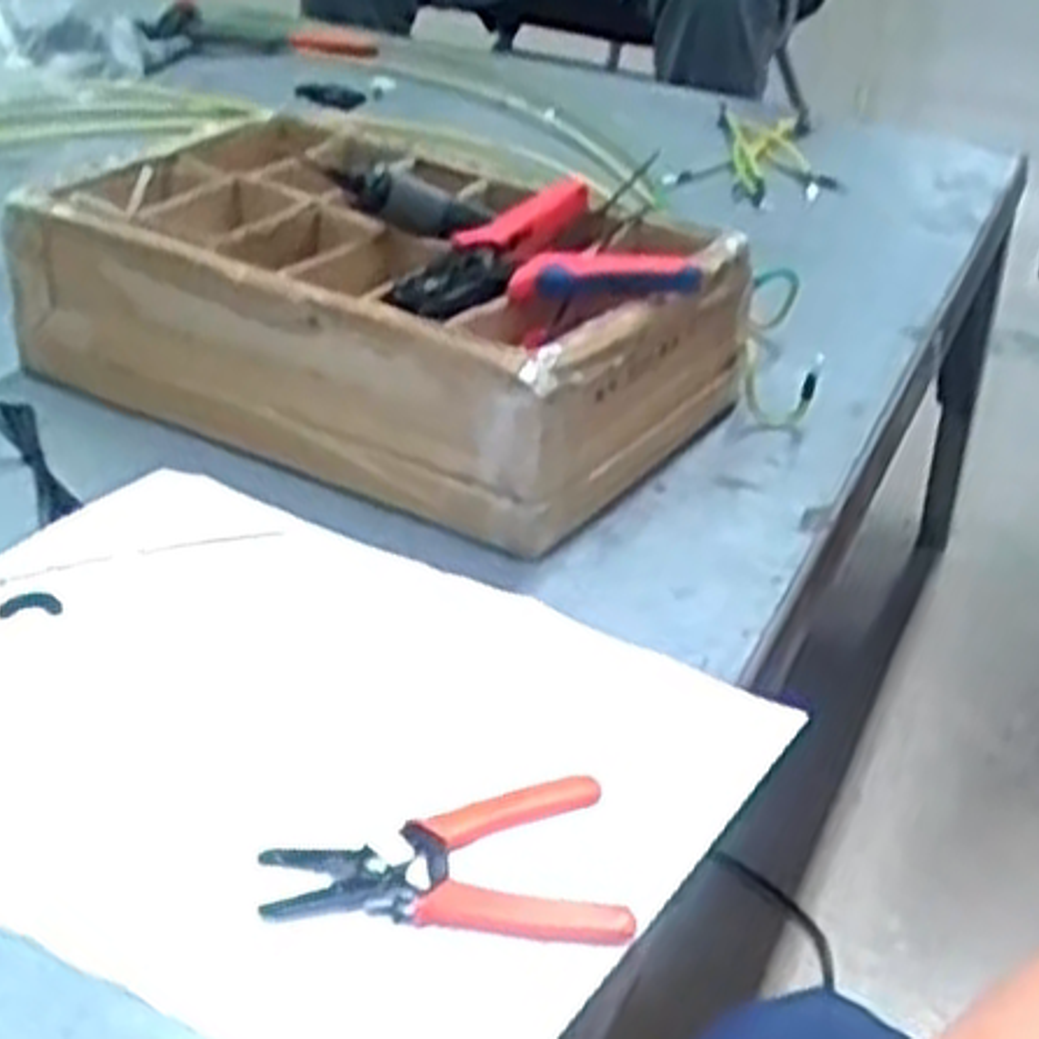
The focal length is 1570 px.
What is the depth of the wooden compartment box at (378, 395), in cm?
100.6
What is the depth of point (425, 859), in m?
0.66
